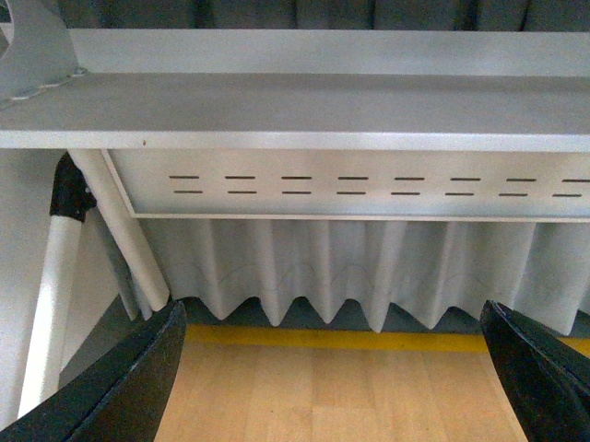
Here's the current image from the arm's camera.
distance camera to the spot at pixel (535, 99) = 18 inches
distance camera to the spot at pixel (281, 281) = 30 inches
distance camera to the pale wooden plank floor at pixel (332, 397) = 28 inches
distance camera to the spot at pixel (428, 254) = 29 inches
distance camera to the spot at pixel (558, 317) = 27 inches
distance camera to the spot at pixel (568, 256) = 28 inches
